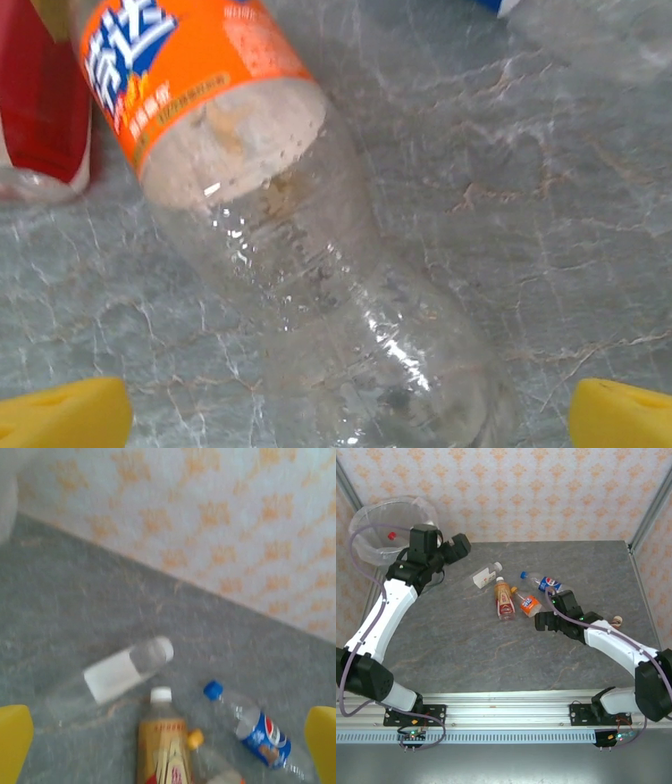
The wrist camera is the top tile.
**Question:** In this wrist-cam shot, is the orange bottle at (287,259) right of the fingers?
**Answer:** No

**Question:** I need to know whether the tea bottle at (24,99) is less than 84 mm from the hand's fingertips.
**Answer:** No

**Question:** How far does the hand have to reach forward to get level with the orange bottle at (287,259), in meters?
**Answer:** 0.041

